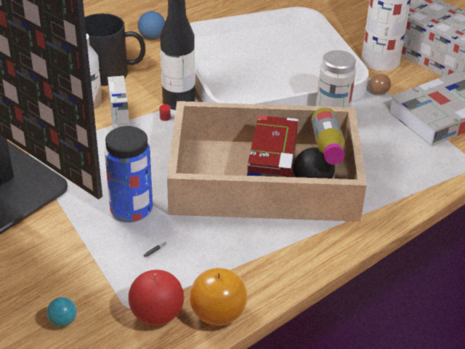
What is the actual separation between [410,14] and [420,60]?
9.3cm

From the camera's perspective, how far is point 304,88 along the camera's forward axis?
157.7 centimetres

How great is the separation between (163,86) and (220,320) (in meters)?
0.538

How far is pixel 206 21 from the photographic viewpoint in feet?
5.561

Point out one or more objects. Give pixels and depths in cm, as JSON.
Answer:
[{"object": "jar", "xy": [128, 173], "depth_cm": 122.4}, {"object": "cap", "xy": [165, 113], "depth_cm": 148.1}]

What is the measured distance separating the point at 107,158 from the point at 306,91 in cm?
49.2

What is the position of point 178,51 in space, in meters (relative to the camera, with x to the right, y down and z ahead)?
(-0.093, -0.210, 1.439)

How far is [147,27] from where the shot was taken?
5.464ft

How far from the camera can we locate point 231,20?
5.611 ft

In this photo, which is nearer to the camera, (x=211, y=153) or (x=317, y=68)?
(x=211, y=153)

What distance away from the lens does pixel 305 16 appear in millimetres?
1753

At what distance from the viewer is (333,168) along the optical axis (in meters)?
1.329

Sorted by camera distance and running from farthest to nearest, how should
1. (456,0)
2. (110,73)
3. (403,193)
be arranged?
(456,0) → (110,73) → (403,193)

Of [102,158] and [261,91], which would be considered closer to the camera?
[102,158]

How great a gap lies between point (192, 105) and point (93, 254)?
31.9cm

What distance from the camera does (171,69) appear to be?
1463 millimetres

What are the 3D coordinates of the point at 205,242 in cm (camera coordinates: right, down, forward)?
(-4.1, 10.2, 126.3)

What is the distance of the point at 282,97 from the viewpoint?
149.6cm
